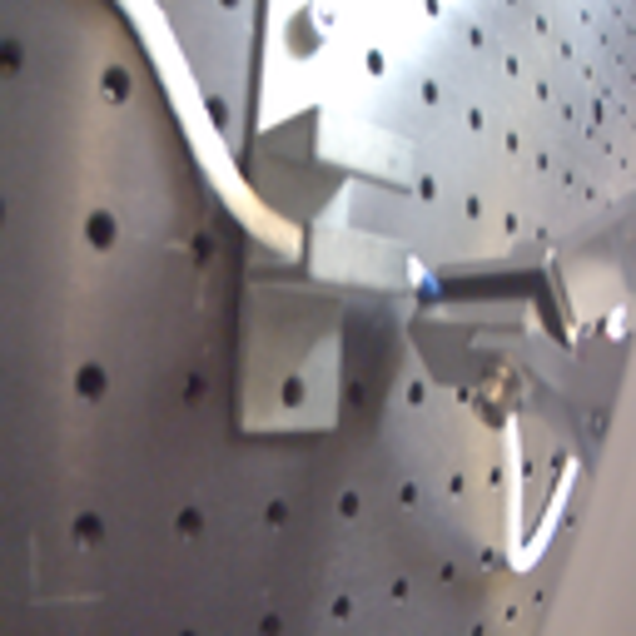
I'm checking: point <181, 106> further than 7.5 centimetres from the camera?
A) Yes
B) No
A
Range to point <514, 330>?
A) 34.6 centimetres
B) 19.1 centimetres
C) 10.6 centimetres
D) 62.7 centimetres
C
Looking at this photo, what's the depth of point <156, 608>?
A) 11.3 centimetres
B) 6.2 centimetres
C) 20.6 centimetres
A
the depth at point <419, 375>?
A) 28.4 centimetres
B) 85.6 centimetres
C) 49.3 centimetres
D) 16.4 centimetres
D
Tell me the distance from the camera to point <27, 116>.
A) 9.3 centimetres
B) 4.3 centimetres
C) 19.9 centimetres
D) 2.0 centimetres
A
Please identify which of point <454, 300> and point <563, 52> is nearest the camera.
A) point <563, 52>
B) point <454, 300>
B
How distant is point <27, 116> from point <454, 300>?
A) 23.2 centimetres
B) 49.8 centimetres
C) 10.8 centimetres
C
